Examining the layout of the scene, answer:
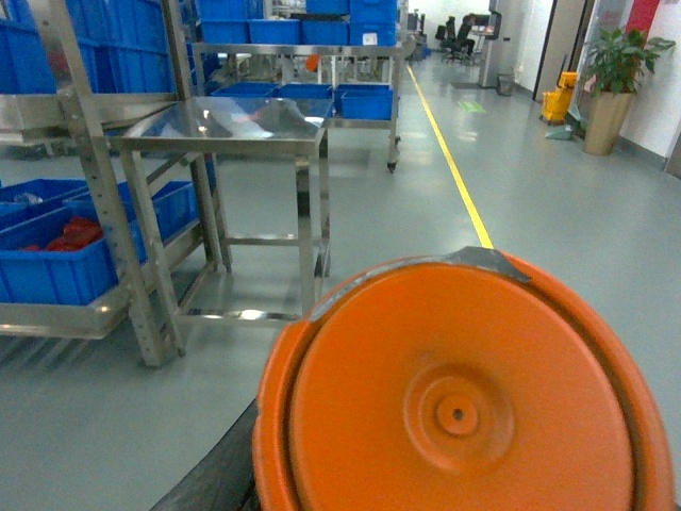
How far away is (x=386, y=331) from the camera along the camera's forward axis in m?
0.082

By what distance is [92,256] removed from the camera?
1.180 metres

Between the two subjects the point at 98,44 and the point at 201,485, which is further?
the point at 98,44

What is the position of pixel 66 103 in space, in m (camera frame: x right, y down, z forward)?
(-0.657, -0.377, 0.996)

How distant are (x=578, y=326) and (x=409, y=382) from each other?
31 mm

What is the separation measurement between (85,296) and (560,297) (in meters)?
1.353

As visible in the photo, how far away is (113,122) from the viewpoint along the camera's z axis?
1173 mm

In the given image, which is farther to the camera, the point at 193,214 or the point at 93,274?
the point at 193,214

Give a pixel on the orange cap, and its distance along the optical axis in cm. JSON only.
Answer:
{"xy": [459, 405], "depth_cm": 7.8}

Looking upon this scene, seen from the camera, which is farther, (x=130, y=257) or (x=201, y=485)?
(x=130, y=257)

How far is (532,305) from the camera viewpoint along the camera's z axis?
0.247 feet

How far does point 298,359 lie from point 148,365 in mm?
1571

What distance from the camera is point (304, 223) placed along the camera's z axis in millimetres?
1206

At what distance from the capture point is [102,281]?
124.1cm

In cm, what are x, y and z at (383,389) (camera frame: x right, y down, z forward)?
(0.7, 2.3, 8.1)

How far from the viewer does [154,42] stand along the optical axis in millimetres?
1490

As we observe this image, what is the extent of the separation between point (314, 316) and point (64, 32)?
1183mm

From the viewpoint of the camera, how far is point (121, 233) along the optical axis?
119.8cm
